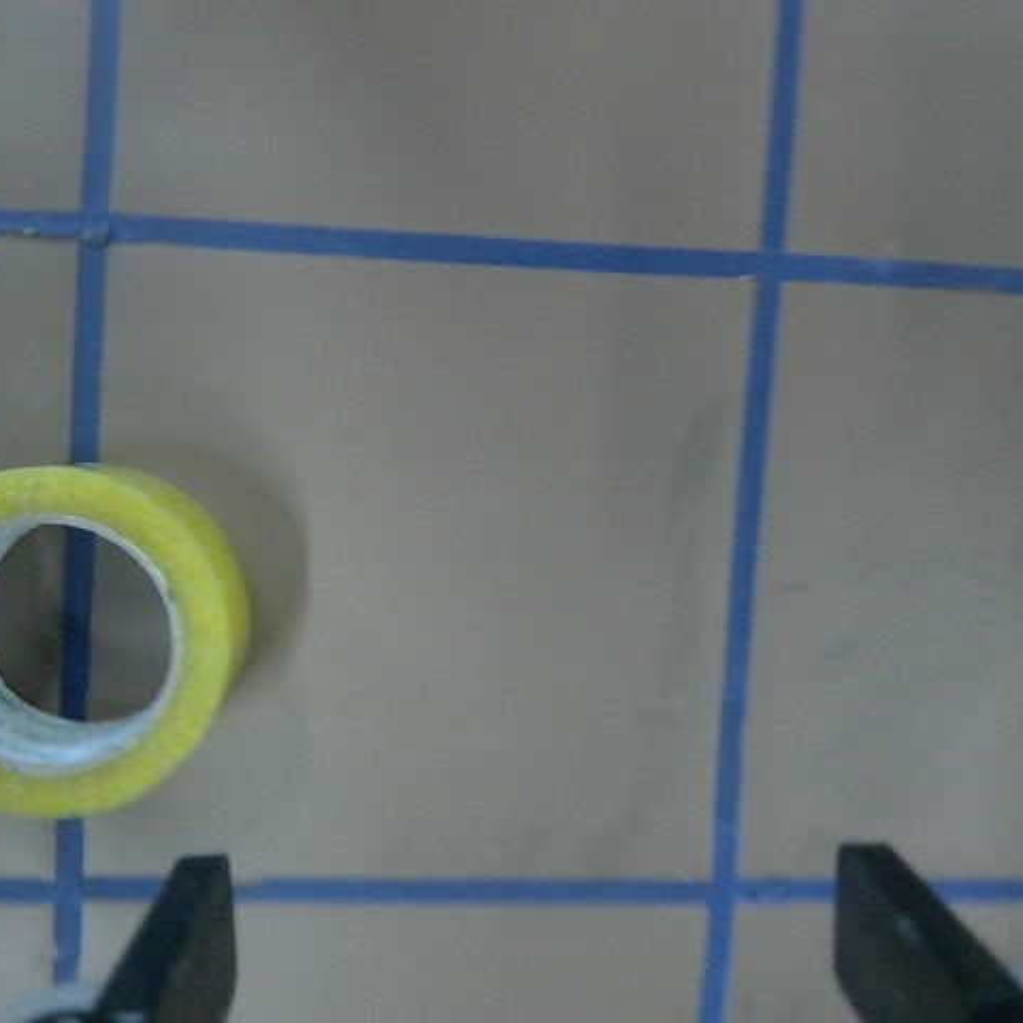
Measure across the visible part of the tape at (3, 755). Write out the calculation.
Real size ≈ 11.0 cm
Opposite edges: (55, 467), (55, 815)
Size in the image = 815 - 467 = 348 px
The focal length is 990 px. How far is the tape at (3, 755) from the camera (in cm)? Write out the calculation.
Depth = focal length × real size / size in the image = 990 × 11.0 / 348 = 31.3 cm
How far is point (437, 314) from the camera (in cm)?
35.6
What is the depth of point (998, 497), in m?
0.38
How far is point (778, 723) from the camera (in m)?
0.38
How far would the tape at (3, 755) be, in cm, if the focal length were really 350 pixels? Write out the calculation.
Depth = focal length × real size / size in the image = 350 × 11.0 / 348 = 11.1 cm
